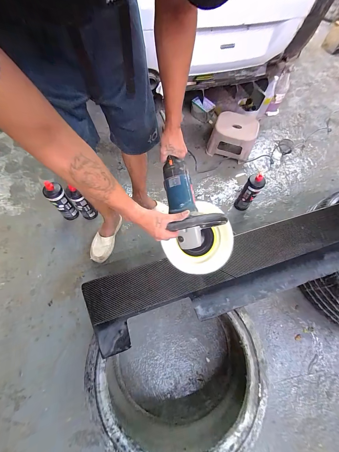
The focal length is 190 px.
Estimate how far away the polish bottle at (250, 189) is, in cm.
102.3
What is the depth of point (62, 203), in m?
0.92
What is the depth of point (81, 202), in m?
0.92
